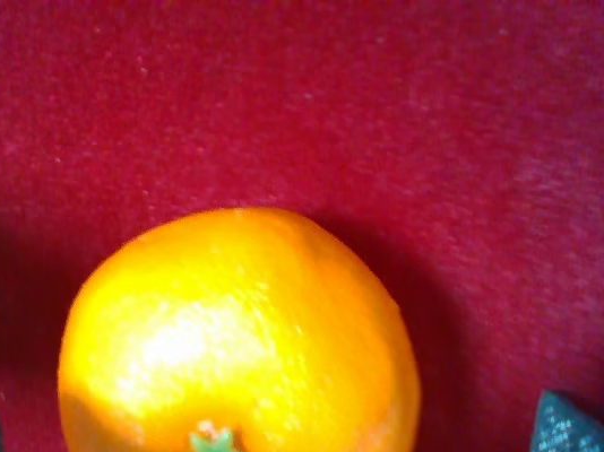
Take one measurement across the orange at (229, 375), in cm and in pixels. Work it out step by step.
True span ~ 7.3 cm
Edges: (58, 375), (417, 375)
Span in the image = 417 - 58 = 359 px
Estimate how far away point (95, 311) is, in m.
0.13
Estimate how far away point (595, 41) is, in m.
0.16
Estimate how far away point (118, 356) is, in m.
0.13
